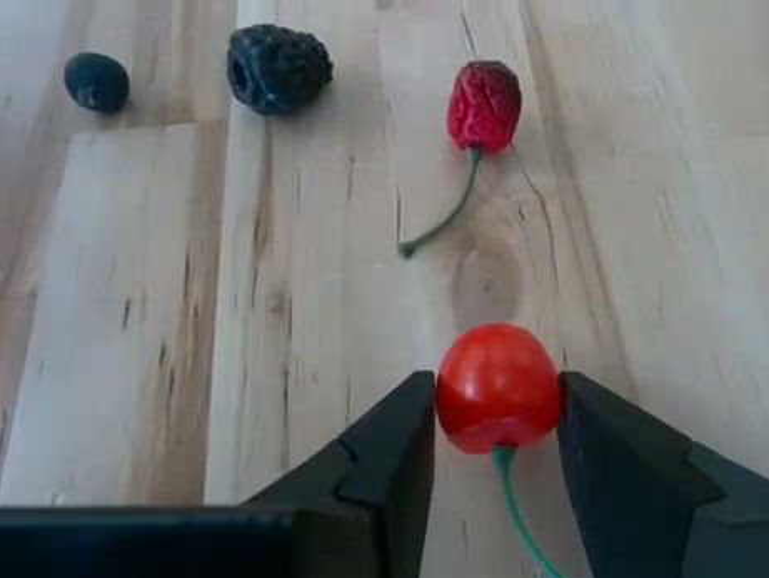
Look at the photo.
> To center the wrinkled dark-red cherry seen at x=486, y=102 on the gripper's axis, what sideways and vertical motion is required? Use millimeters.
3 left and 57 up
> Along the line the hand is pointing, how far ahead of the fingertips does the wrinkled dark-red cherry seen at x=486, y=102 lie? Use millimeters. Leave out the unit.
45
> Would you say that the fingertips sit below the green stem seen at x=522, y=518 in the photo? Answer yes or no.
No
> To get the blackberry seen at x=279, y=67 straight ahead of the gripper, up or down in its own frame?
up
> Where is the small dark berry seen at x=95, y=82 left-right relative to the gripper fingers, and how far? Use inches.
4.3 left
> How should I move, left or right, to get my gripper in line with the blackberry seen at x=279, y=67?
left
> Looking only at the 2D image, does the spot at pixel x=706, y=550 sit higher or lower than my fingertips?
Lower
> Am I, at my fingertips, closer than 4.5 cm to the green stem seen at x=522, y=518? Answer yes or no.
Yes
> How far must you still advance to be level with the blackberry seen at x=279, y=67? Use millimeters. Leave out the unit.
54
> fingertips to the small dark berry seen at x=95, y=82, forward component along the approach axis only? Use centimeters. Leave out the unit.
6.0
